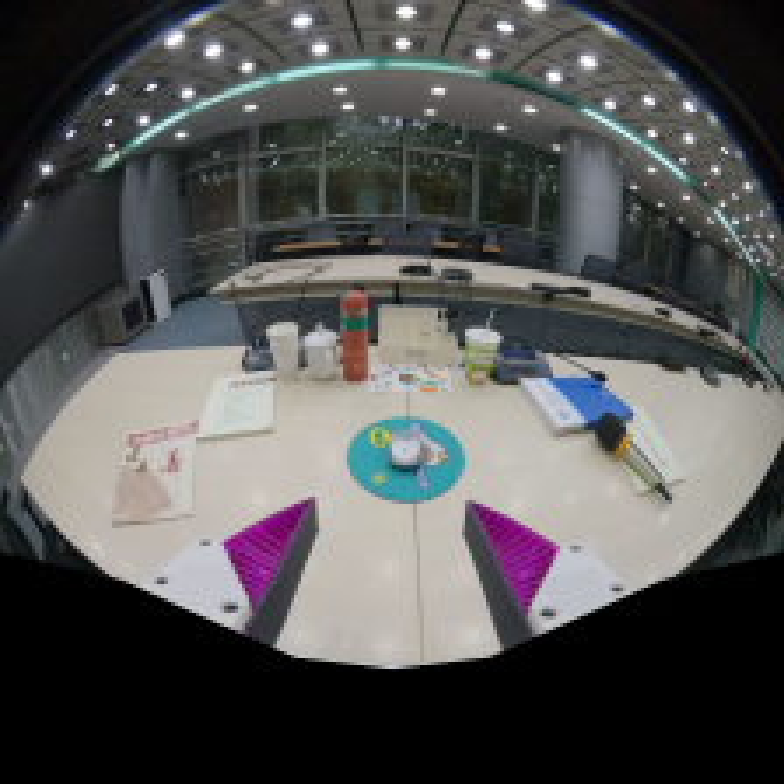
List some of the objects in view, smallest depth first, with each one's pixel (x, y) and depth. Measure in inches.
- red and white booklet: [155, 474]; 18.4 in
- black microphone: [614, 435]; 20.9 in
- white computer mouse: [404, 449]; 21.0 in
- round teal mouse pad: [365, 460]; 21.9 in
- white notebook: [243, 404]; 26.5 in
- red thermos bottle: [351, 306]; 26.7 in
- white paper cup: [281, 337]; 27.6 in
- white paper cup: [481, 344]; 27.8 in
- white lidded mug: [320, 344]; 28.3 in
- sticker sheet: [383, 376]; 31.8 in
- black microphone: [253, 358]; 32.4 in
- beige box: [404, 334]; 34.5 in

